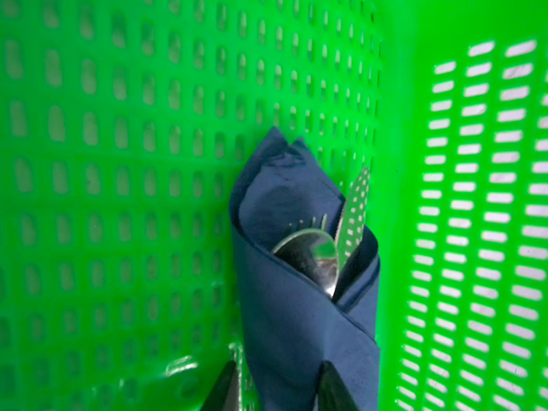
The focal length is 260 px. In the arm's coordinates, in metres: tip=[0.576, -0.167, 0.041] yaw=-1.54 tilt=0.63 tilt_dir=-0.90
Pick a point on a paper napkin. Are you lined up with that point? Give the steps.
Paper napkin: at (298, 320)
Going straight down, the gripper lands at: (279, 380)
Offset right in the picture: about 0.001 m
Offset up in the picture: about 0.025 m
Picture right, in the arm's axes = (cos(yaw), sin(yaw)) = (cos(-1.54), sin(-1.54)) = (0.031, -1.000)
Picture up, in the arm's axes = (-sin(yaw), cos(yaw)) = (1.000, 0.031)
Move = offset right * picture right + offset up * picture up = 0.001 * (0.031, -1.000) + 0.025 * (1.000, 0.031) = (0.025, 0.000) m
New position = tip + move = (0.576, -0.167) + (0.025, 0.000) = (0.601, -0.167) m
Distance to move = sqrt(0.025^2 + 0.000^2) = 0.025 m
Lined up (within 0.02 m)? 0.025 >= 0.02, so no
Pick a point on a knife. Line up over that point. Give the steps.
Knife: at (353, 211)
Going straight down, the gripper lands at: (279, 380)
Offset right in the picture: about 0.038 m
Offset up in the picture: about 0.055 m
Picture right, in the arm's axes = (cos(yaw), sin(yaw)) = (cos(-1.54), sin(-1.54)) = (0.031, -1.000)
Picture up, in the arm's axes = (-sin(yaw), cos(yaw)) = (1.000, 0.031)
Move = offset right * picture right + offset up * picture up = 0.038 * (0.031, -1.000) + 0.055 * (1.000, 0.031) = (0.056, -0.036) m
New position = tip + move = (0.576, -0.167) + (0.056, -0.036) = (0.632, -0.203) m
Distance to move = sqrt(0.056^2 + (-0.036)^2) = 0.067 m
Lined up before moving (within 0.02 m)? 0.067 >= 0.02, so no
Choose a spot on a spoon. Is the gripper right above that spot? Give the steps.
Spoon: at (312, 256)
Going straight down, the gripper lands at: (279, 380)
Offset right in the picture: about 0.011 m
Offset up in the picture: about 0.042 m
Picture right, in the arm's axes = (cos(yaw), sin(yaw)) = (cos(-1.54), sin(-1.54)) = (0.031, -1.000)
Picture up, in the arm's axes = (-sin(yaw), cos(yaw)) = (1.000, 0.031)
Move = offset right * picture right + offset up * picture up = 0.011 * (0.031, -1.000) + 0.042 * (1.000, 0.031) = (0.042, -0.010) m
New position = tip + move = (0.576, -0.167) + (0.042, -0.010) = (0.618, -0.177) m
Distance to move = sqrt(0.042^2 + (-0.010)^2) = 0.043 m
Lined up (within 0.02 m)? 0.043 >= 0.02, so no
